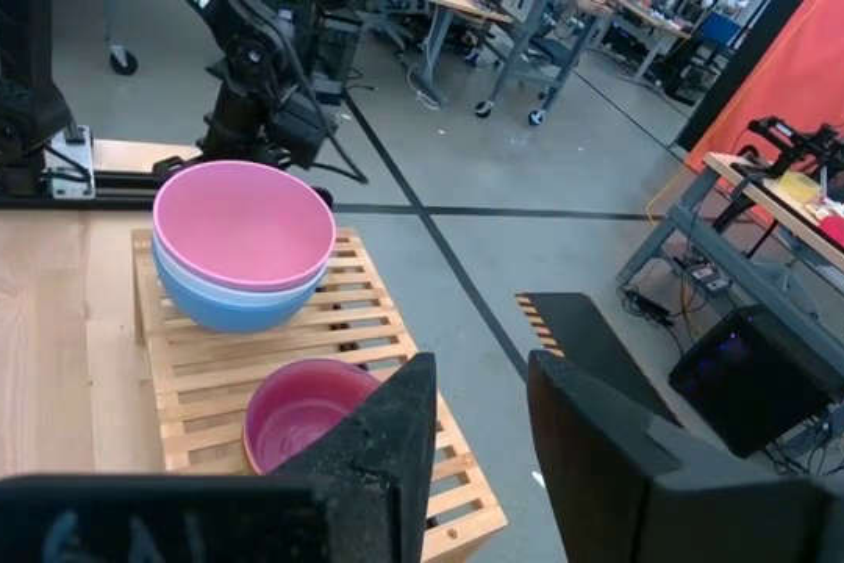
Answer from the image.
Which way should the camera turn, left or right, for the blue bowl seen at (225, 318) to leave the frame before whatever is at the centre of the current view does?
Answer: right
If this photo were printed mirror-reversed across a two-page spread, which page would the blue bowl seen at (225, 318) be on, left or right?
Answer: right
